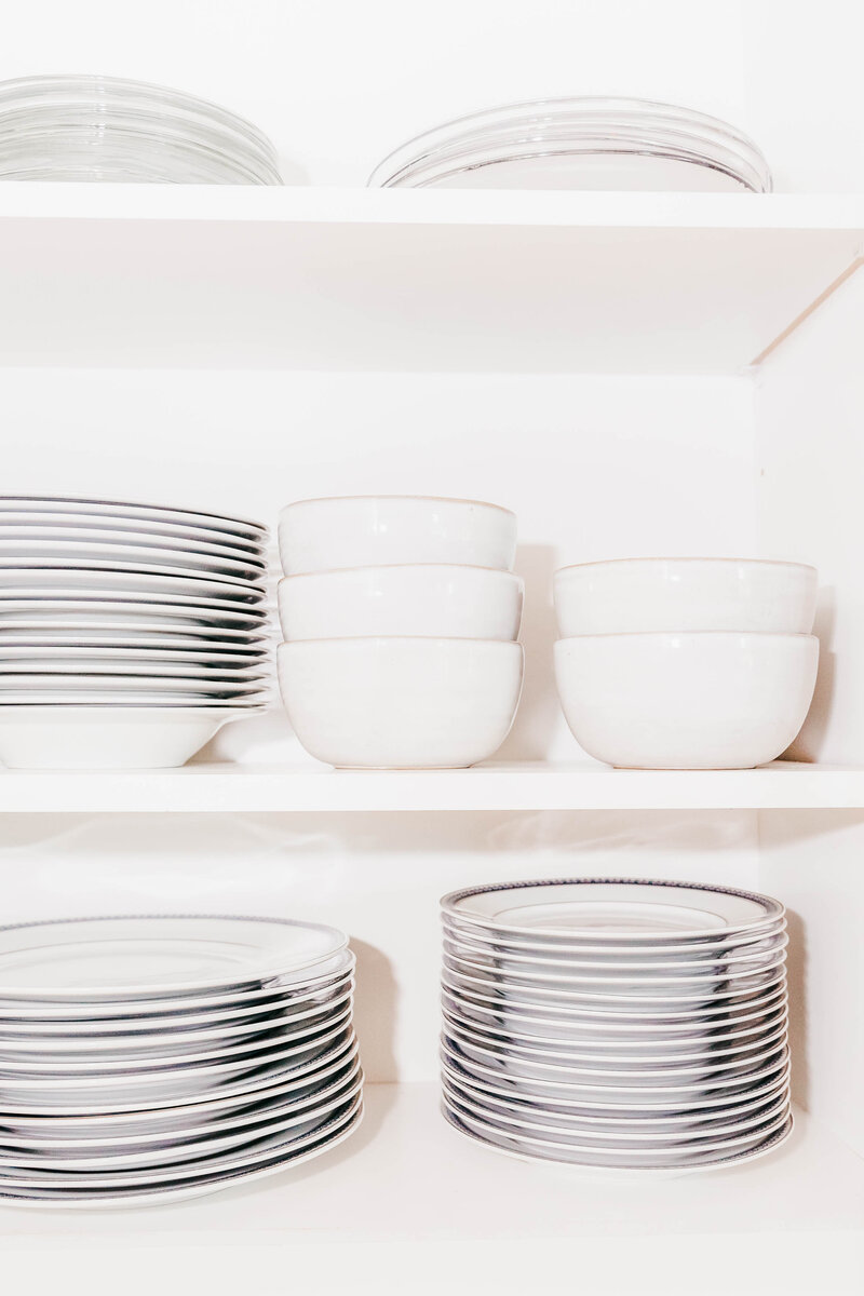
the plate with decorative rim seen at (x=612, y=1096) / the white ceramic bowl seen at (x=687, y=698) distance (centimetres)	23.6
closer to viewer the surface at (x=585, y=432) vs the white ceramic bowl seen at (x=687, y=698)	white ceramic bowl seen at (x=687, y=698)
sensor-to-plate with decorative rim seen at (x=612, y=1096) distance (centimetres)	99.3
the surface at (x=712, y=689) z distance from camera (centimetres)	96.2
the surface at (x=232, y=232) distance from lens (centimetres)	98.4
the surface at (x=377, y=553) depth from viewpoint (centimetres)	100.0
